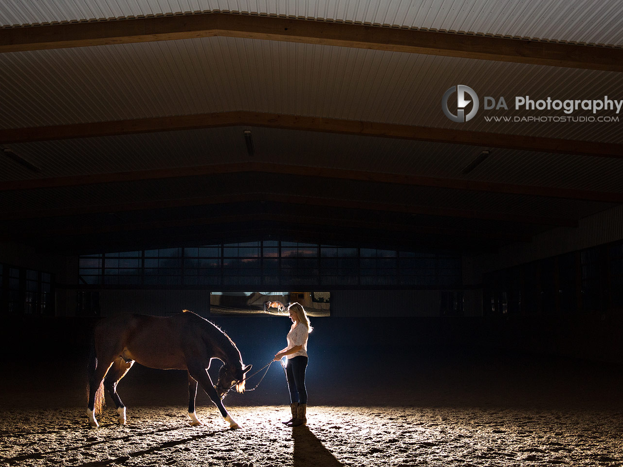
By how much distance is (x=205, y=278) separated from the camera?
2908cm

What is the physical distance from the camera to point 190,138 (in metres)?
13.4

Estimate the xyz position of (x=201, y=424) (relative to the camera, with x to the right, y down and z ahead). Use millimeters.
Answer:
(-1345, 2340, 7153)

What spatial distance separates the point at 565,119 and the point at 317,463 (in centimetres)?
833

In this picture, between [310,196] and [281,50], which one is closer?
[281,50]

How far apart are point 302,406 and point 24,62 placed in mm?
6730

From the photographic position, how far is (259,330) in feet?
82.6

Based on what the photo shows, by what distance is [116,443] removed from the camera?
19.8ft

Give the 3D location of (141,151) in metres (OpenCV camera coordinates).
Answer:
(-4.04, -1.96, 13.83)

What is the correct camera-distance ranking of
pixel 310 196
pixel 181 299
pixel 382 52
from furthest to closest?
pixel 181 299 > pixel 310 196 > pixel 382 52

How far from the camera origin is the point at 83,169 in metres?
14.8

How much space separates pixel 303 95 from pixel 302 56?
1.54 metres

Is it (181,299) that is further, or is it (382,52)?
(181,299)

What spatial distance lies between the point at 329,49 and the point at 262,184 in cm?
997

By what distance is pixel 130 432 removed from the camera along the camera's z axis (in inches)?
260

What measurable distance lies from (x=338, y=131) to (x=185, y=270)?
1913cm

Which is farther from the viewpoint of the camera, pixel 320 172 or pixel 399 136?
pixel 320 172

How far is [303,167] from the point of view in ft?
52.1

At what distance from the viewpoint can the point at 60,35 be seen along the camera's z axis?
7944 millimetres

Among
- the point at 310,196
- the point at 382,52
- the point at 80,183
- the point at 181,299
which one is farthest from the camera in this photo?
the point at 181,299

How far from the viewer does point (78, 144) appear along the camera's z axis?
13013mm

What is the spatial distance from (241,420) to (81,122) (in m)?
7.16

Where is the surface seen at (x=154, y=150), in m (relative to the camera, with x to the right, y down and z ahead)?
(-3.74, -1.98, 13.85)
